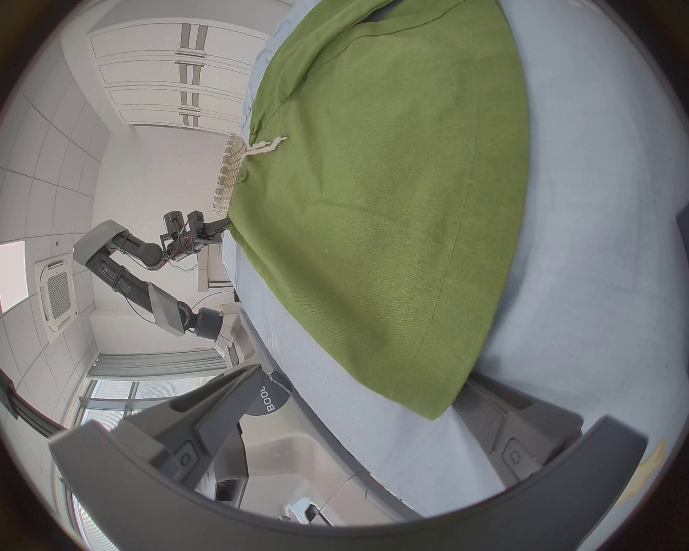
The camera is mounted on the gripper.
From the lens, the point at (186, 168) is about 1740 mm away.
Looking at the point at (308, 234) and the point at (402, 347), the one further back is the point at (308, 234).
Relative to the point at (412, 366), the point at (218, 290) is further back by 2934 mm.
